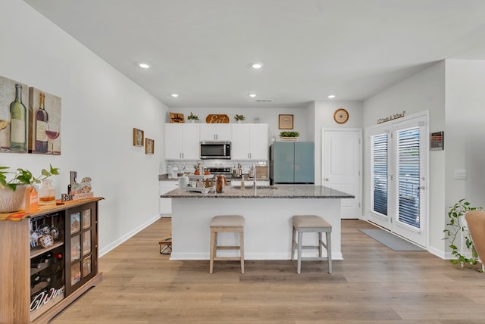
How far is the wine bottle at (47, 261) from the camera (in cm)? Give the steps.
Edges: (30, 265), (62, 254)
True size ≈ 28.2 cm
Size in pixels = √((62 - 30)² + (265 - 254)²) = 34 px
Focal length ≈ 230 px
Depth = focal length × true size / size in pixels = 230 × 28.2 / 34 = 190.8 cm
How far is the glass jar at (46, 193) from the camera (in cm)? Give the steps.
Edges: (46, 179), (46, 204)
True size ≈ 21.3 cm
Size in pixels = 204 - 179 = 25 px
Depth = focal length × true size / size in pixels = 230 × 21.3 / 25 = 196.0 cm
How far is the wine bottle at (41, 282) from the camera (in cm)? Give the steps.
Edges: (31, 282), (50, 280)
True size ≈ 15.6 cm
Size in pixels = √((50 - 31)² + (282 - 280)²) = 19 px
Depth = focal length × true size / size in pixels = 230 × 15.6 / 19 = 188.8 cm
